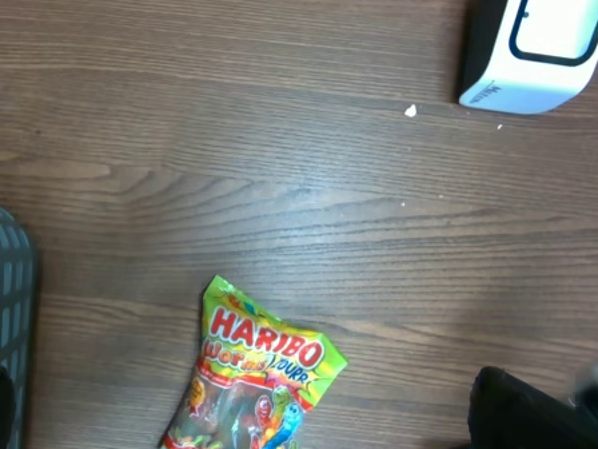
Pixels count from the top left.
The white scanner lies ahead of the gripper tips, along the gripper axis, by 0.313 m.
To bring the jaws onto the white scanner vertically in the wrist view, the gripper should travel 0.065 m up.
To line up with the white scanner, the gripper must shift right.
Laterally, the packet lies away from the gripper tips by 0.029 m to the right.
